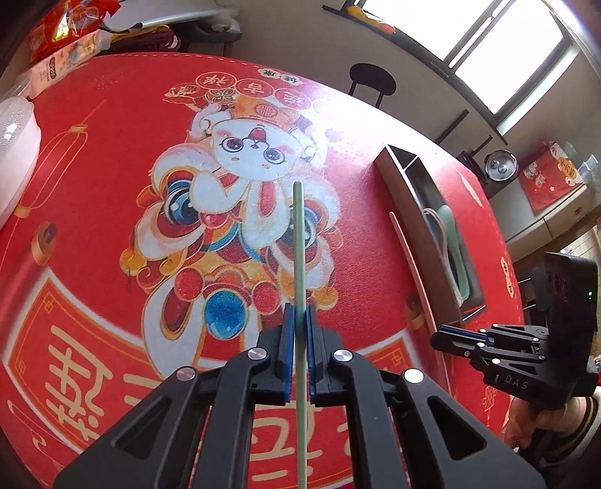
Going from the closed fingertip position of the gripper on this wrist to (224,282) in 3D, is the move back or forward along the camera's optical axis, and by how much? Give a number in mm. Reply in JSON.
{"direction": "forward", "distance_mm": 52}

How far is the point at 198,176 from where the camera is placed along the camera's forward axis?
21.6 cm

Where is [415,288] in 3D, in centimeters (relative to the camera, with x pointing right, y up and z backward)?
(14.5, -4.7, -25.9)

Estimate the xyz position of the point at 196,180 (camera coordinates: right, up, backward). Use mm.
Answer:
(-105, 71, -213)

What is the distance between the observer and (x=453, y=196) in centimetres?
43.5

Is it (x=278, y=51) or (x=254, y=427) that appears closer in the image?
(x=254, y=427)

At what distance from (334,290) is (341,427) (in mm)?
131

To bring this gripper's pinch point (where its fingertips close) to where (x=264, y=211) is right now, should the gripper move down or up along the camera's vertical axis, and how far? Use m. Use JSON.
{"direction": "up", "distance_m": 0.074}

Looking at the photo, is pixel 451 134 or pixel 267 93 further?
pixel 451 134

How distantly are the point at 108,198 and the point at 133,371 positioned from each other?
0.531 feet

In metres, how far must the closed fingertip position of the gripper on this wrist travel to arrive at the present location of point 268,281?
0.072

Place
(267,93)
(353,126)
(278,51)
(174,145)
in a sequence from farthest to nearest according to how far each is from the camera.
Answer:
(278,51) → (353,126) → (267,93) → (174,145)

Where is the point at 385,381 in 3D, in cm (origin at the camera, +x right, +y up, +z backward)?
(3.0, -4.5, -6.7)

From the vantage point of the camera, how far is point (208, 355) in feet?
0.501

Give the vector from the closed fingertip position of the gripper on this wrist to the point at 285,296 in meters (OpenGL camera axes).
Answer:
(-0.011, -0.005, -0.066)

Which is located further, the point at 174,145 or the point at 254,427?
the point at 174,145

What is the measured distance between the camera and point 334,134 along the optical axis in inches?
13.48

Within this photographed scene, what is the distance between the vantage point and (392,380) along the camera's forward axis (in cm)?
6.7

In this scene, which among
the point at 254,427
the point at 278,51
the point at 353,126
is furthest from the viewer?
the point at 278,51

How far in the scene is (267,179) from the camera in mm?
246

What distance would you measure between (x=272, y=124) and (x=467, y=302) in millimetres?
391

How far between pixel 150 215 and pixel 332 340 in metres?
0.189

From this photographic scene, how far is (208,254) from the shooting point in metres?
0.187

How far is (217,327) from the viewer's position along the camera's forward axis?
165 mm

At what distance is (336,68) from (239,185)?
3.709 feet

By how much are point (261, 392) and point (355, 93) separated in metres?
1.360

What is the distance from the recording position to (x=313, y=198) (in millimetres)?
259
